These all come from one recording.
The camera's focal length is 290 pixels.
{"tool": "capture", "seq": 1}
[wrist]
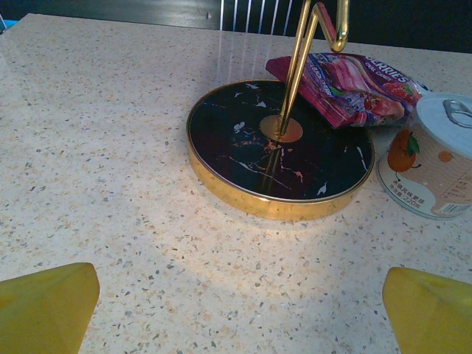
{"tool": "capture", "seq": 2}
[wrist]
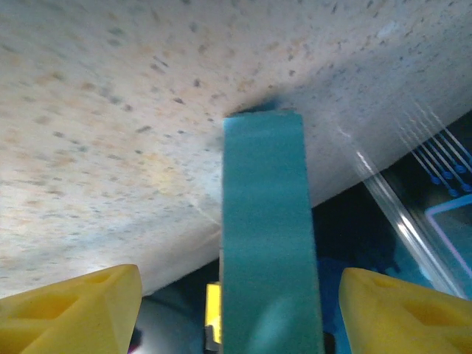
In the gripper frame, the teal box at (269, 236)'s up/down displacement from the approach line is 0.7 inches up.
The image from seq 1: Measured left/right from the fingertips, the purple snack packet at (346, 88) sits 3.8 inches to the right.
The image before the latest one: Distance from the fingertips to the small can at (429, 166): 6.6 inches.
